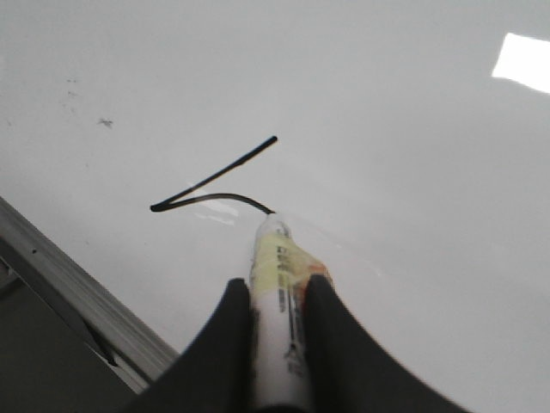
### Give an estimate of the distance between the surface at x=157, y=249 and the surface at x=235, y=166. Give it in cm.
Roughly 6.3 centimetres in a straight line.

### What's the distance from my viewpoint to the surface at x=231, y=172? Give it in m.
Close to 0.215 metres.

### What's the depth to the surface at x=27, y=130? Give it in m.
It's about 0.276 metres away.

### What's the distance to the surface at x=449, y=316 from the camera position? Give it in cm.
17.1 centimetres.

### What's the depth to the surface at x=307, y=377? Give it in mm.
79 millimetres, roughly.

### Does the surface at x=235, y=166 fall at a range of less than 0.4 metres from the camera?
yes

